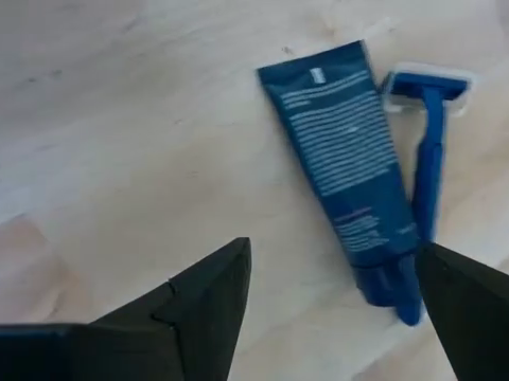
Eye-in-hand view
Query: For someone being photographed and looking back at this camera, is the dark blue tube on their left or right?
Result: Left
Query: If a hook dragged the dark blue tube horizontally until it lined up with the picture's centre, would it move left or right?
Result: Left
